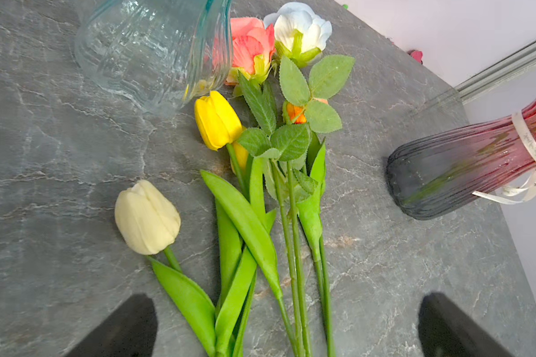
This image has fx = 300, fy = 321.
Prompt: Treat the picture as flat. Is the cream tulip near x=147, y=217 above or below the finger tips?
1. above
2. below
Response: 1

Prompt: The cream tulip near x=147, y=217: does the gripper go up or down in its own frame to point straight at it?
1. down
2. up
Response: 1

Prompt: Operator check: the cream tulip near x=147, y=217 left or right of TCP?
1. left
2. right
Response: 1

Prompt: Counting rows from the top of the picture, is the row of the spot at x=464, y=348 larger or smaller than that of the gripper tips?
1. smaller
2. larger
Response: 2

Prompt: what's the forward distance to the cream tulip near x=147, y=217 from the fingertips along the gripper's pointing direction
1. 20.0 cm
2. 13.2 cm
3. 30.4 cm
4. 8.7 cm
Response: 4

